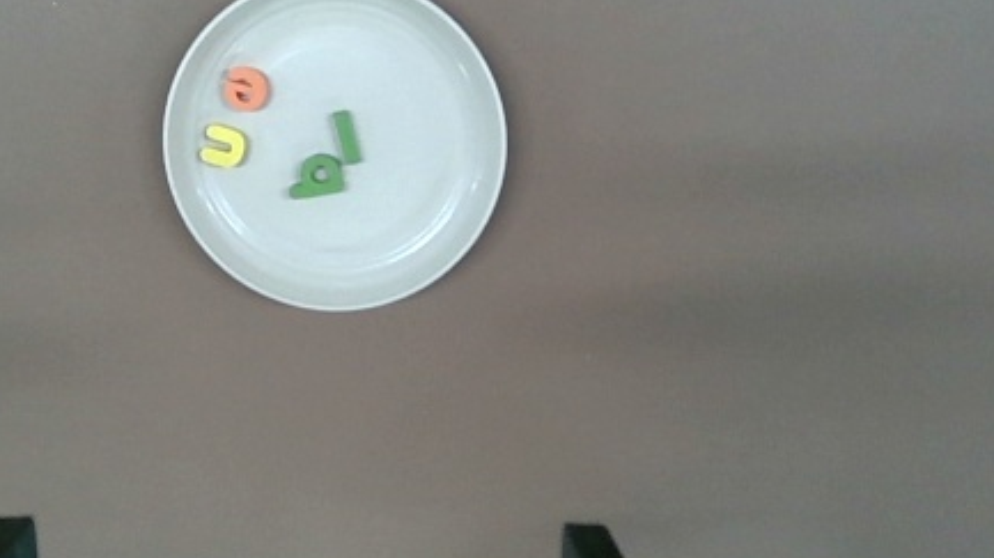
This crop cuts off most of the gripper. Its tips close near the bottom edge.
I want to know how far the beige plate at 416,239 is from the camera.
A. 37 cm
B. 54 cm
-> B
aligned with the beige plate at 416,239 within 2 cm?
A. No
B. Yes
-> A
